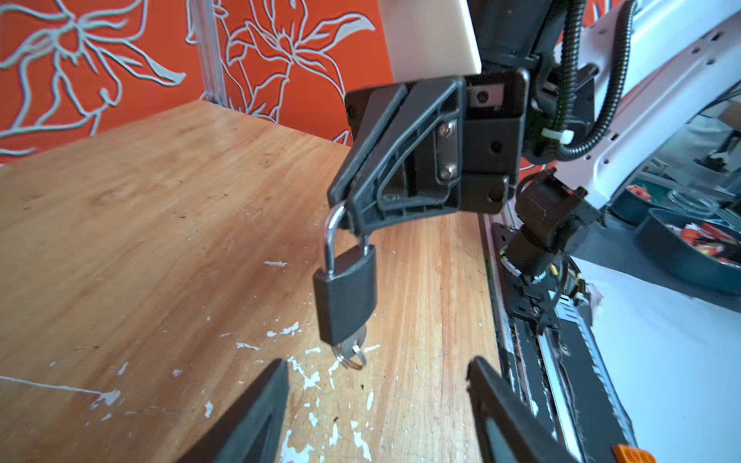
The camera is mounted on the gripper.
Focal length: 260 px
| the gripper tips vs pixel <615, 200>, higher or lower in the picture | Lower |
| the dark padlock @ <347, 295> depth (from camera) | 9.5 cm |
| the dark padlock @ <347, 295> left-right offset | 1.0 cm left |
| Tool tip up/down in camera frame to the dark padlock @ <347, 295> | Up |
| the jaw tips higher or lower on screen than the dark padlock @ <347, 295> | Lower |
